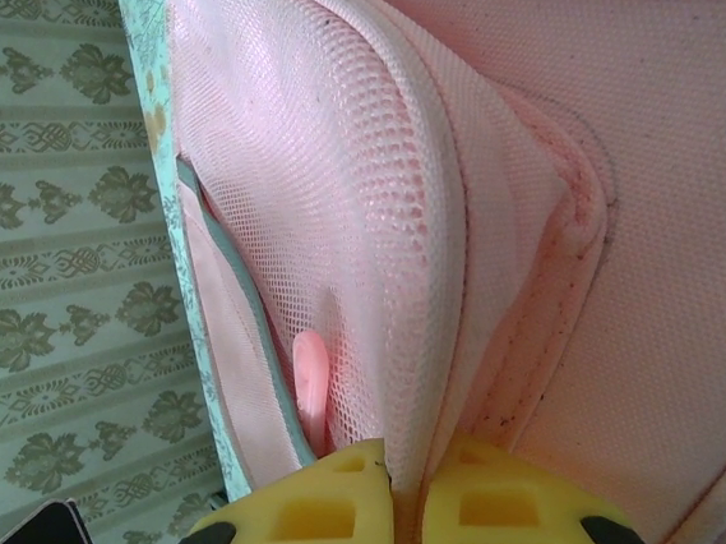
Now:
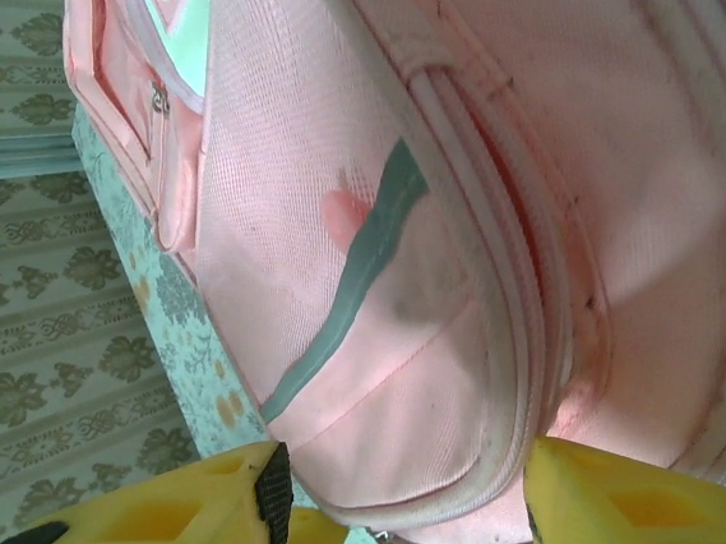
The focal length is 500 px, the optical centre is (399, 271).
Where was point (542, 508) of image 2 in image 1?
on the gripper
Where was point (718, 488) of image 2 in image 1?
on the gripper
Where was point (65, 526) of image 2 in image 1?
on the gripper
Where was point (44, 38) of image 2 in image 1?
out of view
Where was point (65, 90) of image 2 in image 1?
out of view
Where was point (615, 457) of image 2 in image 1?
on the gripper
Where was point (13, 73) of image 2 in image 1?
out of view
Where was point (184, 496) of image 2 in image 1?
on the gripper
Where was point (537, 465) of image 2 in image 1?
on the gripper
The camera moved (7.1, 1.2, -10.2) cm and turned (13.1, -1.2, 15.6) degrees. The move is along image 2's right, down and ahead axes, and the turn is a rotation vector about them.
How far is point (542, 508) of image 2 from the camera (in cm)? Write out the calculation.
Same point in image 1: it moves with the camera, so can't triangulate
Estimated depth ≈ 8.2 cm
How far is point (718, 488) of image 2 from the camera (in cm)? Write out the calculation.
Same point in image 1: it moves with the camera, so can't triangulate
Estimated depth ≈ 6.9 cm
